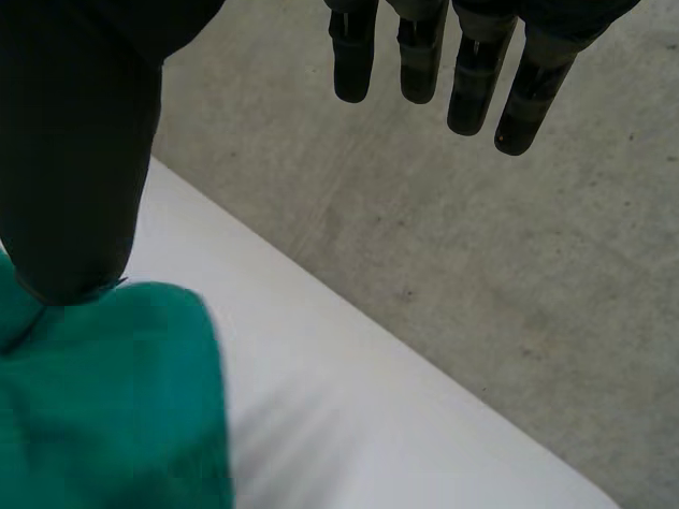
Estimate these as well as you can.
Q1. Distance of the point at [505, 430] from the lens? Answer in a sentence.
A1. The camera is 635 mm from the point at [505, 430].

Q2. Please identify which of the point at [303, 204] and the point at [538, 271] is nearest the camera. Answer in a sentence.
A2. Pretty sure it's the point at [538, 271].

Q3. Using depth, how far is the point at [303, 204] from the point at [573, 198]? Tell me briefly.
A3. 433 mm

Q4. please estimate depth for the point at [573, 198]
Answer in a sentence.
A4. It's about 616 mm away.

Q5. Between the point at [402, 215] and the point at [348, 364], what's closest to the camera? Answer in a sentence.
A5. That would be the point at [348, 364].

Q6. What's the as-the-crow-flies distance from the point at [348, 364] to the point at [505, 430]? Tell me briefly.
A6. Looks like 280 mm.

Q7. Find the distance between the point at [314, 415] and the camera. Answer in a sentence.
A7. Its depth is about 417 mm.

